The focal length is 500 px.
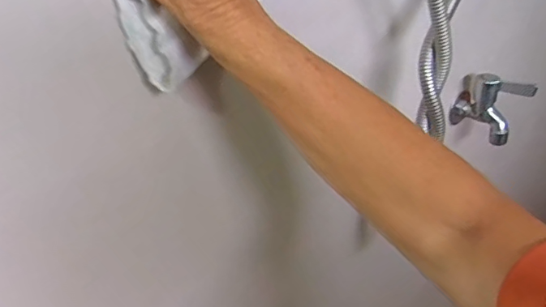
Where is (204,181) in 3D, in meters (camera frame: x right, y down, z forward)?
(-0.052, 0.022, 0.398)

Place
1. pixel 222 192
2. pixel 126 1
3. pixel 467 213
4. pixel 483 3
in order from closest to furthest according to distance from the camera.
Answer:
pixel 467 213 → pixel 126 1 → pixel 222 192 → pixel 483 3

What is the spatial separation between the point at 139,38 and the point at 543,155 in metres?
1.240

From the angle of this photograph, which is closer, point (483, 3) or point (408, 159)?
point (408, 159)

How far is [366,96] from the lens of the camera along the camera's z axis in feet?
0.963

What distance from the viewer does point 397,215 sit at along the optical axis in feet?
0.947

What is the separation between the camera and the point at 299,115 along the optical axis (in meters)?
0.292

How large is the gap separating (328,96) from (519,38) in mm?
1105

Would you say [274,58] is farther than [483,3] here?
No

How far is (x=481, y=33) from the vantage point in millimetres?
1263

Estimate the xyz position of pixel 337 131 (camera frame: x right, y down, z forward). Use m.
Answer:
(0.038, -0.012, 0.289)

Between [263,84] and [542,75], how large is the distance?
1.153 m

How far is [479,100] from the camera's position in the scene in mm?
587

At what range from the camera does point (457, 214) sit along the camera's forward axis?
0.891 feet

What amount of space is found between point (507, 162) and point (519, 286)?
3.938 ft

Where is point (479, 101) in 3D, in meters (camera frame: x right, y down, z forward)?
(0.249, -0.063, 0.587)

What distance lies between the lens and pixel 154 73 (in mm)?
323

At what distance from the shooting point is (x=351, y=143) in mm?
288

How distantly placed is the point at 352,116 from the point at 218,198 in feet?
0.534

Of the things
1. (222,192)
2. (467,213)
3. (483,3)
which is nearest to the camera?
(467,213)

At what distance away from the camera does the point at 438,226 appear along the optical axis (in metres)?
0.277

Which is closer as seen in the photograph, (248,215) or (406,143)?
(406,143)
